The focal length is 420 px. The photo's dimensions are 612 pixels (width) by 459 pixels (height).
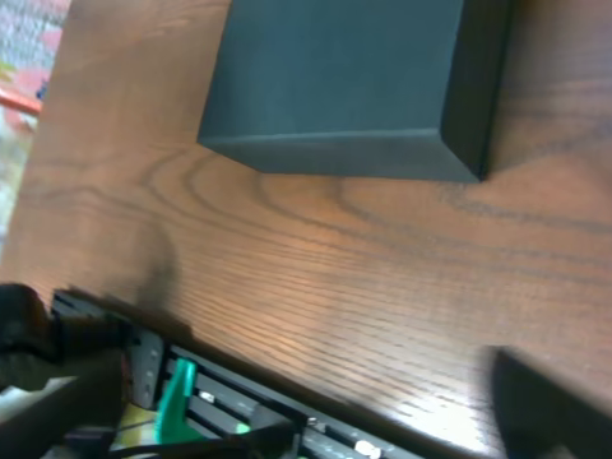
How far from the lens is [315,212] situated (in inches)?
13.67

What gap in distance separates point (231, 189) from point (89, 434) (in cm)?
36.0

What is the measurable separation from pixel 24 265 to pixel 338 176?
66.7 centimetres

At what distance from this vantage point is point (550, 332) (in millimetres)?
229

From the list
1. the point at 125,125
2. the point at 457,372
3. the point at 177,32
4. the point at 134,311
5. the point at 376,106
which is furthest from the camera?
the point at 125,125

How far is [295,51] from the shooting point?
276 mm

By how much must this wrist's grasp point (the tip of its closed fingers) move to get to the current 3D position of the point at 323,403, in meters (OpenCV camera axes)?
(0.014, 0.095, 0.212)

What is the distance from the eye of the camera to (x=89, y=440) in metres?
0.069

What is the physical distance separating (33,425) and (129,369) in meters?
0.023

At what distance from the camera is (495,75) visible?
10.37 inches

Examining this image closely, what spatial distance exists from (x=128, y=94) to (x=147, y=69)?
5.2 centimetres

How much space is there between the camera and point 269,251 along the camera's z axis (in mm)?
371

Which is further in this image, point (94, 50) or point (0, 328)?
point (94, 50)

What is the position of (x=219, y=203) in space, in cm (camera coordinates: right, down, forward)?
(-8.9, -2.7, 42.6)

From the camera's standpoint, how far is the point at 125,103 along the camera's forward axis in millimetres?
607

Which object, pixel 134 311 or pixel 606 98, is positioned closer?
pixel 606 98

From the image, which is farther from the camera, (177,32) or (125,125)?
(125,125)

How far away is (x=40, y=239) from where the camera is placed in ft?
2.339

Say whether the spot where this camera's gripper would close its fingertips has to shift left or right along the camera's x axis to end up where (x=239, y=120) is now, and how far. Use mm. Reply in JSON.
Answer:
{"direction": "left", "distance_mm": 47}

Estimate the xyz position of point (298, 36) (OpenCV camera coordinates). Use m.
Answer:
(-0.005, -0.130, 0.277)

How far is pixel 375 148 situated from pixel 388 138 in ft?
0.071

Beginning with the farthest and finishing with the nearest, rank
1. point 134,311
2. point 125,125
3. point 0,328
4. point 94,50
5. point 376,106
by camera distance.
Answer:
point 94,50
point 125,125
point 134,311
point 0,328
point 376,106

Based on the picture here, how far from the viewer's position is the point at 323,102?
252 mm

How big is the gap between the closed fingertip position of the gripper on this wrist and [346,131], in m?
0.169

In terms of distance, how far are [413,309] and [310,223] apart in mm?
113

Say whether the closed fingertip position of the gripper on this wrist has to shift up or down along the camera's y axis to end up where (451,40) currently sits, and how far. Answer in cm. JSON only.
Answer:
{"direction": "up", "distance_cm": 12.9}

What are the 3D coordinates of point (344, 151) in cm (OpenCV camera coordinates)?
(2.5, -5.0, 26.2)
